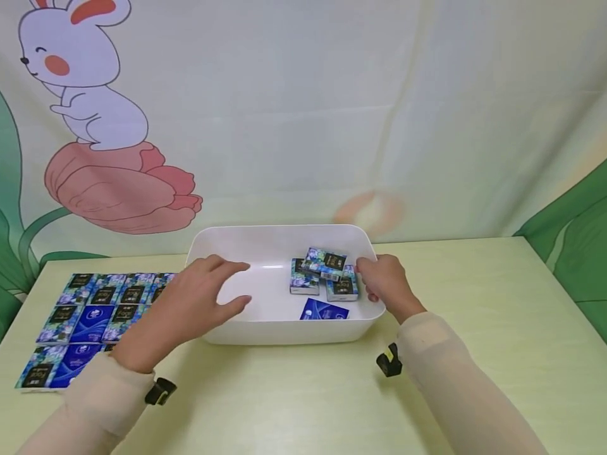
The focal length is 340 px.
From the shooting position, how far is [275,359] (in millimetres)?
543

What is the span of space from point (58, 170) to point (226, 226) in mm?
280

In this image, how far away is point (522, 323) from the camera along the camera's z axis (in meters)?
0.621

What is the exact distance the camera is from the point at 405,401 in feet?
1.653

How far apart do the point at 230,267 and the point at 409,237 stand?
0.421m

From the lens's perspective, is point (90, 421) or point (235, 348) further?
point (235, 348)

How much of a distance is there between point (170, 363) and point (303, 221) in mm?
350

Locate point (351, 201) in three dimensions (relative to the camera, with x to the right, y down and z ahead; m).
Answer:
(0.087, -0.052, 0.621)

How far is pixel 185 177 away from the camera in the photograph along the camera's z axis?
1.708ft

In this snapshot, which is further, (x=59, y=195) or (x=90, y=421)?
(x=59, y=195)

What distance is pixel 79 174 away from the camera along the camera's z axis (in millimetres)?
493

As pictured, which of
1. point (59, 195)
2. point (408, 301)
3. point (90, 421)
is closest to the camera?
point (90, 421)

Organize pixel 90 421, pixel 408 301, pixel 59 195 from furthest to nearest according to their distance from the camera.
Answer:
pixel 59 195
pixel 408 301
pixel 90 421

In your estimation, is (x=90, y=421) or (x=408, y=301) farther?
(x=408, y=301)

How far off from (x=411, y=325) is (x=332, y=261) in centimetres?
21.2

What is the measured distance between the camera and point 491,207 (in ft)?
2.196

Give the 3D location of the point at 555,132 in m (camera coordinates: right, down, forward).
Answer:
(0.378, -0.159, 0.534)

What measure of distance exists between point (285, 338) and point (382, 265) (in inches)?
8.05

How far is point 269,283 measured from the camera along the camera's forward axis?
0.621 metres

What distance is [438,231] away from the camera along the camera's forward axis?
0.713 m

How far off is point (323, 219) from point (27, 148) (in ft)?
1.554

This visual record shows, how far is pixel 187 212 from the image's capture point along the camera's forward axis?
1.912 ft

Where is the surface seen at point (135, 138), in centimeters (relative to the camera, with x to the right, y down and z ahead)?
(-23.1, -13.6, 45.0)
